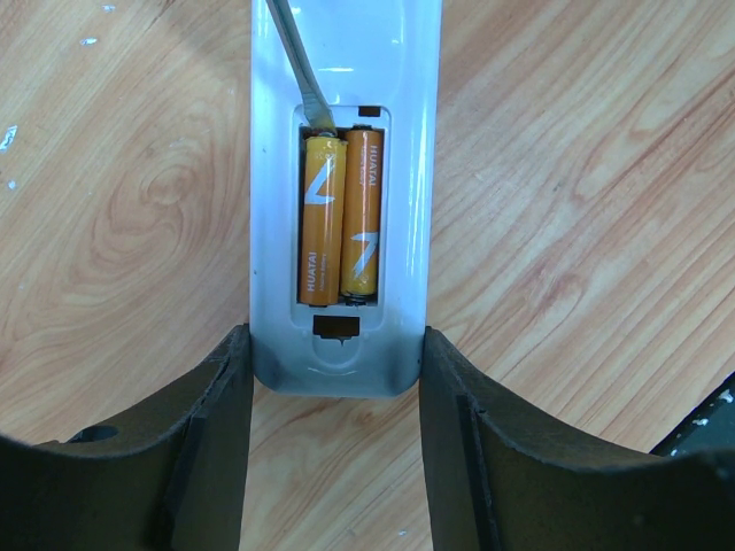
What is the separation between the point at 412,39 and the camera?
0.402 ft

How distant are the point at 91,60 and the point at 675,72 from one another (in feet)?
0.55

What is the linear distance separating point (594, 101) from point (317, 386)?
11.3cm

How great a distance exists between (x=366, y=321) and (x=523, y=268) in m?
0.05

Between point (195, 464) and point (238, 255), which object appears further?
point (238, 255)

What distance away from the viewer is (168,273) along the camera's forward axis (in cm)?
14.8

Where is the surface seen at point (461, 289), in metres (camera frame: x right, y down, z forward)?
(0.028, 0.004, 0.151)

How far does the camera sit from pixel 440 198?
0.485 ft

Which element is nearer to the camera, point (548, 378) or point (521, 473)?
point (521, 473)

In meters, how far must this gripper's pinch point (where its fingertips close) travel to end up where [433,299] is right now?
0.03

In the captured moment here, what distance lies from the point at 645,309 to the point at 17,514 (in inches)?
6.35

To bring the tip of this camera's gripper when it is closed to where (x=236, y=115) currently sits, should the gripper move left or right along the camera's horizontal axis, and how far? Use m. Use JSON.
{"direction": "left", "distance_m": 0.030}

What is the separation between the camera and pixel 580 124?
0.481 ft

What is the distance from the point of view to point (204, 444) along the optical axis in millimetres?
80

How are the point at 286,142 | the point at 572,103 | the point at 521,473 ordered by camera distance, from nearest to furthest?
the point at 521,473 < the point at 286,142 < the point at 572,103

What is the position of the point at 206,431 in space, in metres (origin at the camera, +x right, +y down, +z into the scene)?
(-0.027, 0.026, 0.080)

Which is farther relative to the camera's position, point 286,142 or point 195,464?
point 286,142

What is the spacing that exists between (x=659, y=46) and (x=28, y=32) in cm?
18.2

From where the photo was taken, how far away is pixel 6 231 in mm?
145

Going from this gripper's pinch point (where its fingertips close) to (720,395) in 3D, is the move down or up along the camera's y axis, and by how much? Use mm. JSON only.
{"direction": "down", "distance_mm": 18}

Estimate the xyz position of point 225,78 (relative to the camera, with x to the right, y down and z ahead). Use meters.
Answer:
(-0.041, -0.057, 0.142)

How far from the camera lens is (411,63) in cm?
12.3

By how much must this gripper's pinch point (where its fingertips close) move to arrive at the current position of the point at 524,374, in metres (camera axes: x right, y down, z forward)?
(0.057, 0.012, 0.006)

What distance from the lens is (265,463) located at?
0.513ft

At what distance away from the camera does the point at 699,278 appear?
0.502 ft

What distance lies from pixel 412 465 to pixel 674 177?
0.12 meters

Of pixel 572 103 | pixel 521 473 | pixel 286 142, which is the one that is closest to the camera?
pixel 521 473
